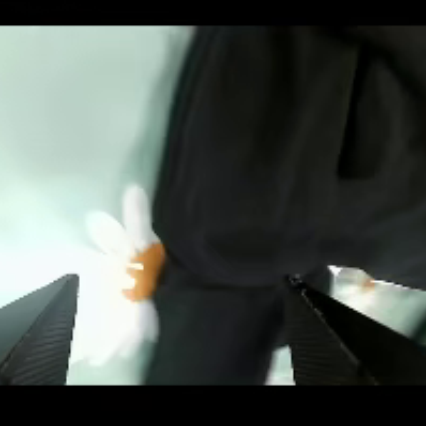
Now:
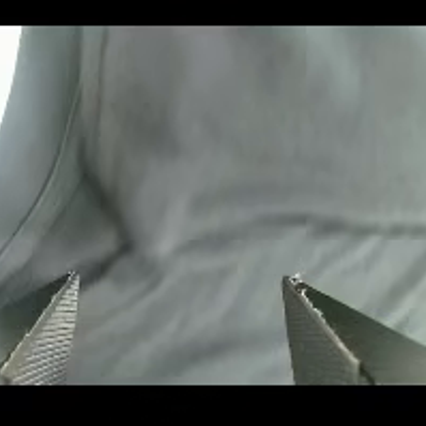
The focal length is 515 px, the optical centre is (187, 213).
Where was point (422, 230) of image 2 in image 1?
out of view
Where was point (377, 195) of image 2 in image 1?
out of view
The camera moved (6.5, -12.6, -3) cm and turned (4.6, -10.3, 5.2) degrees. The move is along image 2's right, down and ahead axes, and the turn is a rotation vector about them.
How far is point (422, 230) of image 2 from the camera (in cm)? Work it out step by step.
Match in image 1: out of view, so can't triangulate
Depth by eye ≈ 34.7 cm
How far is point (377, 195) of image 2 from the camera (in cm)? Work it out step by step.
Match in image 1: out of view, so can't triangulate
Depth by eye ≈ 30.2 cm
